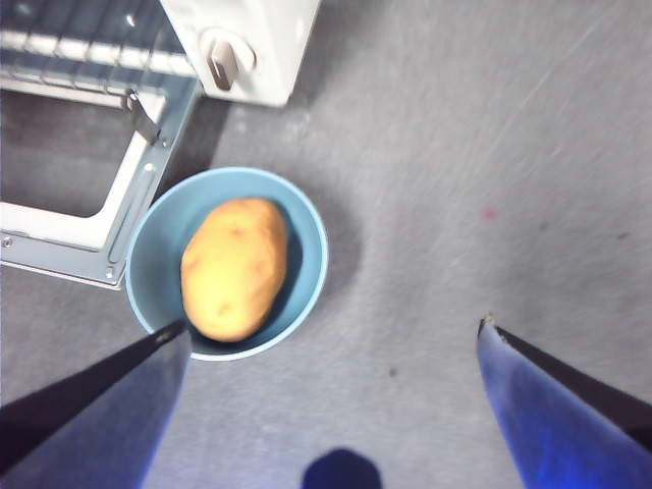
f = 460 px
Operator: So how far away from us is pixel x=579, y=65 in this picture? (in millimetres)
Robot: 369 millimetres
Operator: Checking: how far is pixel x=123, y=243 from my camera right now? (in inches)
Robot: 12.0 inches
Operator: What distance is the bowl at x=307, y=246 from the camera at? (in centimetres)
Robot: 30.6 centimetres
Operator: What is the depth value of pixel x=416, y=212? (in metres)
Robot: 0.335 metres
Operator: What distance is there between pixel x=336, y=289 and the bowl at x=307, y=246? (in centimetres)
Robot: 3.9 centimetres
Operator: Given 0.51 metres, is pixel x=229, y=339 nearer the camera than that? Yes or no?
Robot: Yes
